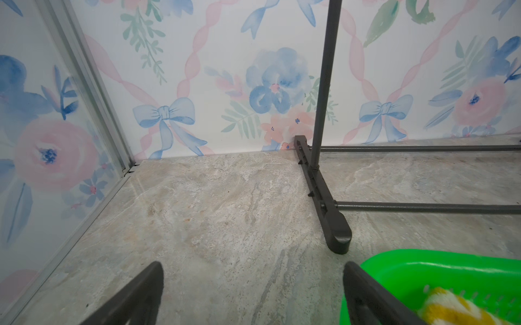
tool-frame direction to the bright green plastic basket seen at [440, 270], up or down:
down
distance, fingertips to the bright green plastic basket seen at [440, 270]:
5.0in
